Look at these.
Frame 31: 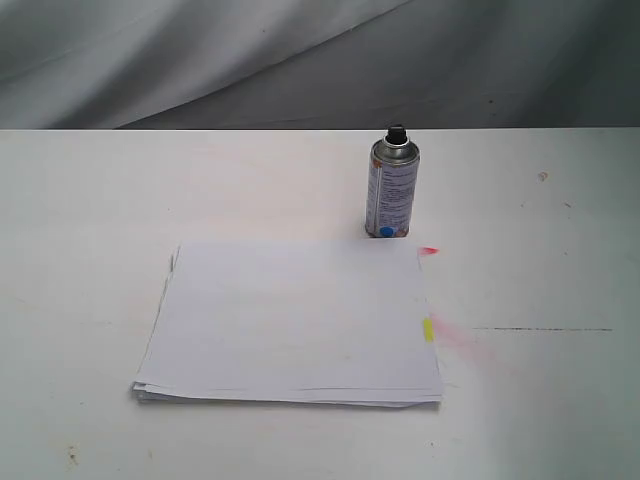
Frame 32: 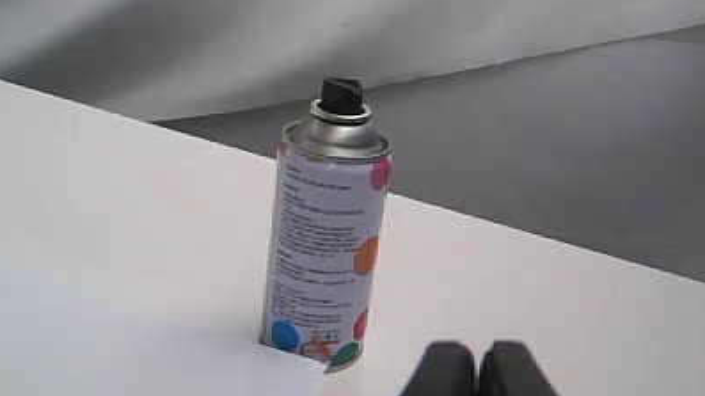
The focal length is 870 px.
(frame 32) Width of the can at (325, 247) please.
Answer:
6 cm
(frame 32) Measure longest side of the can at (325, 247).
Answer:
16 cm
